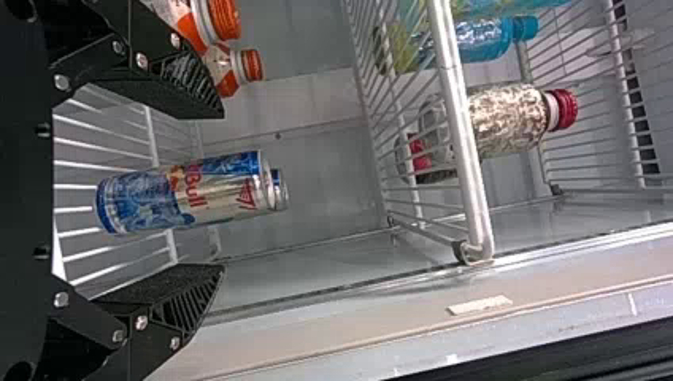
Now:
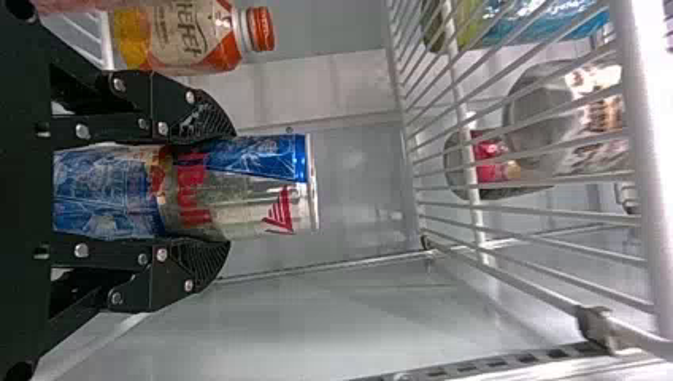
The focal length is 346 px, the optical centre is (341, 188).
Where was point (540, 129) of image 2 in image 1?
[434, 134]
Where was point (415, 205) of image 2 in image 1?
[381, 192]
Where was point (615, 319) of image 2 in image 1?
[466, 244]
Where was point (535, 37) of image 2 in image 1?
hidden
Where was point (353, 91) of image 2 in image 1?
[328, 102]
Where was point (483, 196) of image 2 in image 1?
[421, 180]
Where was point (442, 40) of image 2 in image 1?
[385, 67]
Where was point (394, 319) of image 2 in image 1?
[354, 266]
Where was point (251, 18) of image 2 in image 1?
[245, 58]
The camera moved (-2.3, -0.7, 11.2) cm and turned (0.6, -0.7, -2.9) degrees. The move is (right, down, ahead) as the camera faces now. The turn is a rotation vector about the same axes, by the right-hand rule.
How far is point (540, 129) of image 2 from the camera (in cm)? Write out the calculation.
Same point in image 1: (434, 134)
Lens distortion: small
With the camera's turn undone = (434, 134) rotated by (-0.6, 0.7, 2.9) degrees = (441, 142)
Shift in x = 441 - 540 = -99 px
Pixels from centre = 441 - 341 = 100 px
Depth = (focal length · move right - pixels from centre · move ahead) / shift = (346 · (-2.3) - 100 · 11.2) / (-99) = (-795.8 - 1120) / (-99) = -1915.8 / (-99) = 19.4 cm
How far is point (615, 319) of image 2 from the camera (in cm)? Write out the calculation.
Same point in image 1: (466, 244)
Lens distortion: small
With the camera's turn undone = (466, 244) rotated by (-0.6, 0.7, 2.9) degrees = (468, 254)
Shift in x = 468 - 615 = -147 px
Pixels from centre = 468 - 341 = 127 px
Depth = (focal length · move right - pixels from centre · move ahead) / shift = (346 · (-2.3) - 127 · 11.2) / (-147) = (-795.8 - 1422.4) / (-147) = -2218.2 / (-147) = 15.1 cm
